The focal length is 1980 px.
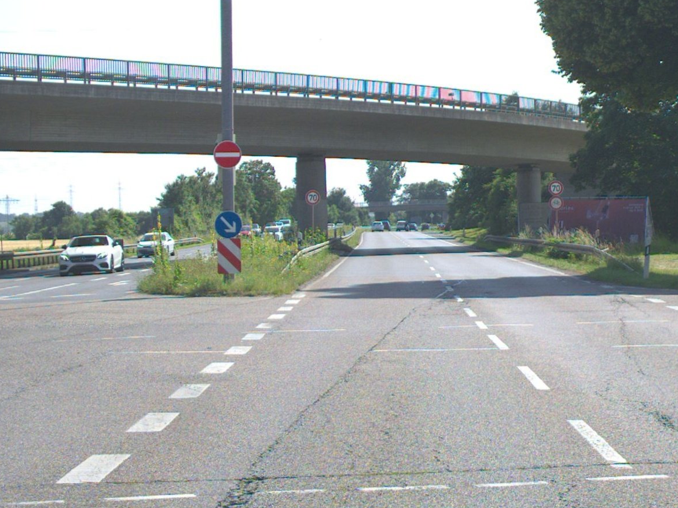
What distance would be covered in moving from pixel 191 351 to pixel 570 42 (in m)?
31.3

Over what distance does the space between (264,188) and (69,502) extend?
31.9 meters

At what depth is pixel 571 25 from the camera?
5273cm

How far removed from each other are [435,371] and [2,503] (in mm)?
9913

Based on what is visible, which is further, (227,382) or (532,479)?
(227,382)

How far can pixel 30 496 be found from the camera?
11134mm

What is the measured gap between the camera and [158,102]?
79716 mm

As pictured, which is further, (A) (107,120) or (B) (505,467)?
(A) (107,120)

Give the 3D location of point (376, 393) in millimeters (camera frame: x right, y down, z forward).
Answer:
(337, 1245, 17865)

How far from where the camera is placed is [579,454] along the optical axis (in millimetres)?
12956

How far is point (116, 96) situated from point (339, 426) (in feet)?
203

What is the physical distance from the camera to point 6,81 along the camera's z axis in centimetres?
7030

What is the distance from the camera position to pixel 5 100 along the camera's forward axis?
243 ft

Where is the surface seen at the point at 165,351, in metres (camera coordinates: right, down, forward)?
(-2.06, 1.16, 23.71)

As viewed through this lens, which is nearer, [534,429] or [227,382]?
[534,429]

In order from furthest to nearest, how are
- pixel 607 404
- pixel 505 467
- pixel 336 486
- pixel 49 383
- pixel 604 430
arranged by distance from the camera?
pixel 49 383 > pixel 607 404 > pixel 604 430 > pixel 505 467 > pixel 336 486

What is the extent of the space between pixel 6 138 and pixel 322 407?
62.0 meters

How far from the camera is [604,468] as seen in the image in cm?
1212

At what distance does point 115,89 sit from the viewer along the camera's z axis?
2950 inches

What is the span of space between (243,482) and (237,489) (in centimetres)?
28

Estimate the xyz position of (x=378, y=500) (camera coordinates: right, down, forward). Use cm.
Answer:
(22, 135, 1092)

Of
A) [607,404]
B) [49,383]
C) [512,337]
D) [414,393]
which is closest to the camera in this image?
[607,404]

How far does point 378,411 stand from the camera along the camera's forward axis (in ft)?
52.9
